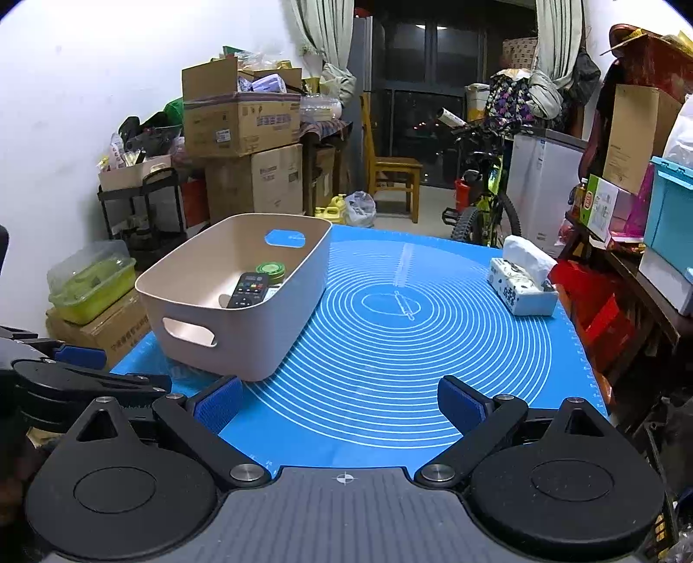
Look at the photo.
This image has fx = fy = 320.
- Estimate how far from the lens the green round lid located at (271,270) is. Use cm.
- Looks like 51.5 centimetres.
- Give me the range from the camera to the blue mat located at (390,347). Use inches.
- I'd say 17.1 inches.
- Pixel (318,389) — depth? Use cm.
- 36.9 centimetres or so.
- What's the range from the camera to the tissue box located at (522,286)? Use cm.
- Approximately 48.3 centimetres.
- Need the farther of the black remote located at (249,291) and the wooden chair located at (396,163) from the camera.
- The wooden chair, it's more distant.
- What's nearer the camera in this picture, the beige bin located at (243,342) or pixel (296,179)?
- The beige bin located at (243,342) is closest.
